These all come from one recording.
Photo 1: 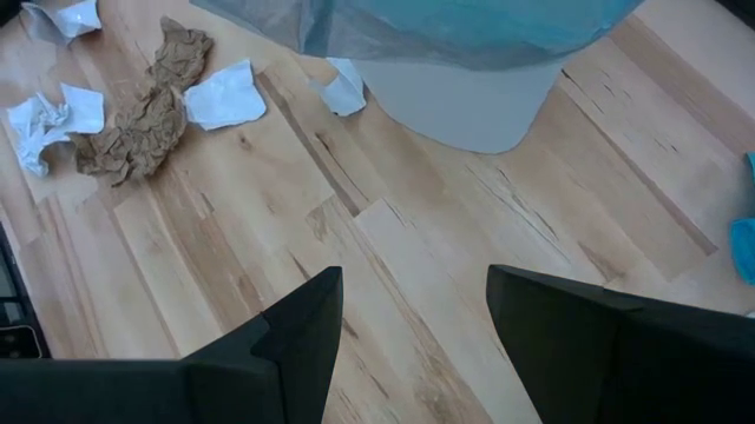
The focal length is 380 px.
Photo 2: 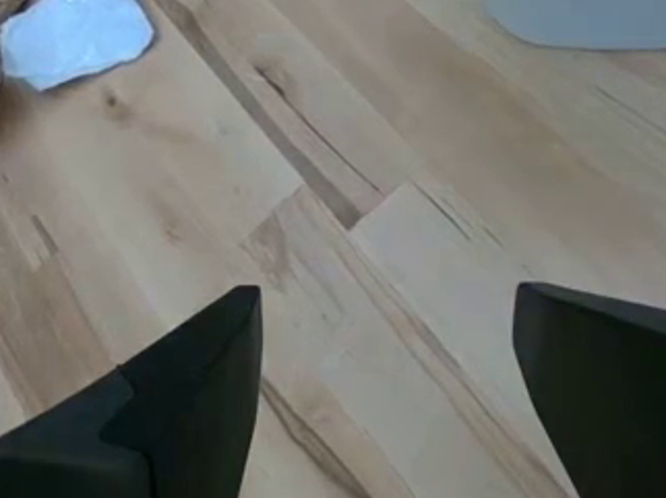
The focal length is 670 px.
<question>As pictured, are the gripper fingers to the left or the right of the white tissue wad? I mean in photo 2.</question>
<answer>right</answer>
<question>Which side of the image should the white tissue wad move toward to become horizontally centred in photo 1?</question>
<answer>right</answer>
